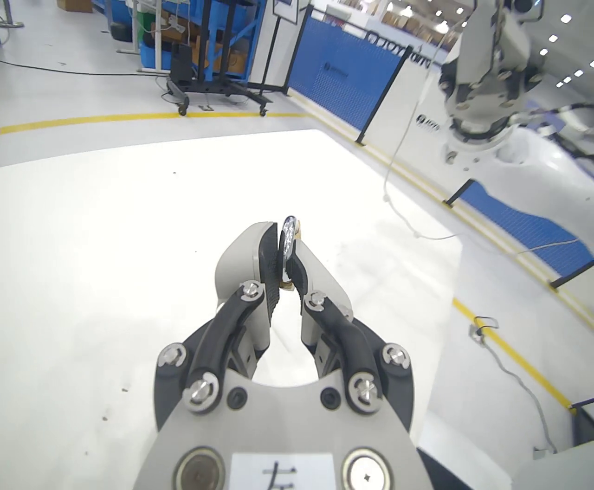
* **distance camera to the spot at (430, 106):** 243 centimetres.
* **the spot at (341, 272) depth from viewpoint:** 36 centimetres.
* **the spot at (431, 76) range from camera:** 230 centimetres.
* **distance from camera to the spot at (210, 90):** 216 centimetres.
* **additional distance the spot at (405, 80) beyond the spot at (136, 418):** 231 centimetres.
* **measured depth of the spot at (349, 30):** 258 centimetres.
